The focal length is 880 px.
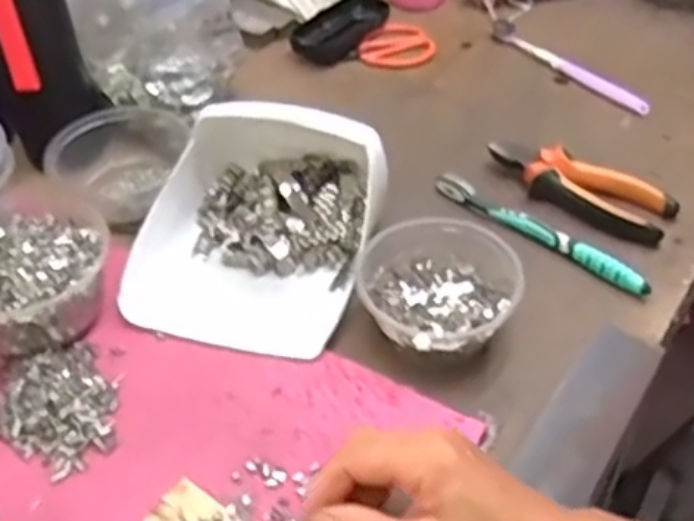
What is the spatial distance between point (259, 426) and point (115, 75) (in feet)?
1.108

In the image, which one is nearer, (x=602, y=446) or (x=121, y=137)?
(x=602, y=446)

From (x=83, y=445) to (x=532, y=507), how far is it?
0.886 ft

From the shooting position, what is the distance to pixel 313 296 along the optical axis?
1.989ft

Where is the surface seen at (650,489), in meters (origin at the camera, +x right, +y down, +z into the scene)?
(0.402, 0.303, 1.148)

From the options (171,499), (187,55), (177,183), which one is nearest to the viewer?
(171,499)

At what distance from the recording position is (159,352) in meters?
0.577

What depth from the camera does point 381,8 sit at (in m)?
0.879

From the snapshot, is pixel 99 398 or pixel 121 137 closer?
pixel 99 398

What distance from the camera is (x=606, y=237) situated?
2.148ft

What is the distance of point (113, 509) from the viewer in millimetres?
498

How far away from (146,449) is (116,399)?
4.1 cm

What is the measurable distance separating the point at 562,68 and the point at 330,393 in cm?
43.5

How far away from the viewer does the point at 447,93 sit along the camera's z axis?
2.636 ft

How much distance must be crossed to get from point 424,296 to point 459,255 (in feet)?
0.123

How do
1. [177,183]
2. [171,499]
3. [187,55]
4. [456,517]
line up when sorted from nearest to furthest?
[456,517], [171,499], [177,183], [187,55]

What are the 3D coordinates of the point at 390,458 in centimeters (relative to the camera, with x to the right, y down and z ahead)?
(2.0, 9.1, 40.3)

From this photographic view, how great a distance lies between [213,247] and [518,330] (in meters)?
0.224

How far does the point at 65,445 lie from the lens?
1.717 ft

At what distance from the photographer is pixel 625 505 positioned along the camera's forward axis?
1168 millimetres

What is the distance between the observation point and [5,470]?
0.520 meters

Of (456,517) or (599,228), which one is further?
(599,228)

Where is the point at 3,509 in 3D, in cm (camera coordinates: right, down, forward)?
(-19.0, 13.8, 49.8)
